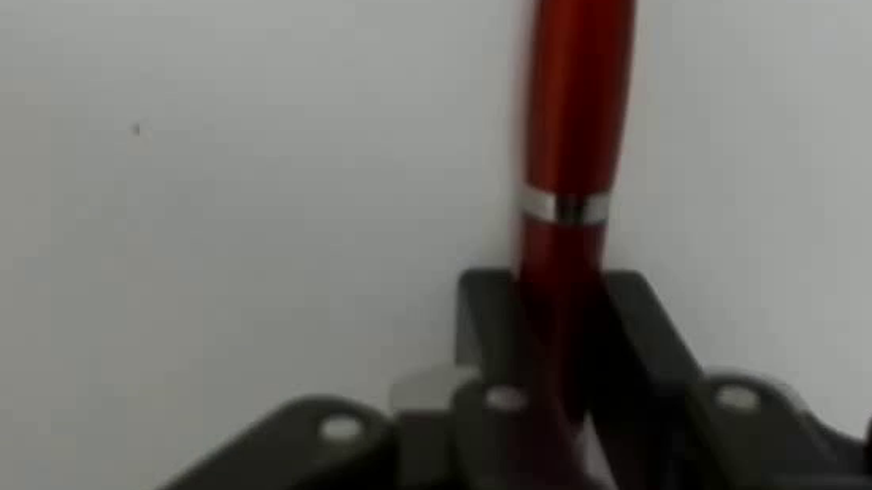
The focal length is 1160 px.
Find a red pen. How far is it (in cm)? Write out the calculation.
Pixel: (579, 62)
Edge pixels: (531, 61), (628, 71)
Size in the image = √((628 - 531)² + (71 - 61)²) = 98 px
Real size ≈ 1.2 cm
Depth = focal length · real size / size in the image = 1160 · 1.2 / 98 = 14.2 cm
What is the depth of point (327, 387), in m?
0.173
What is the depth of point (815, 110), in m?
0.162
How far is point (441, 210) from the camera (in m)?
0.163
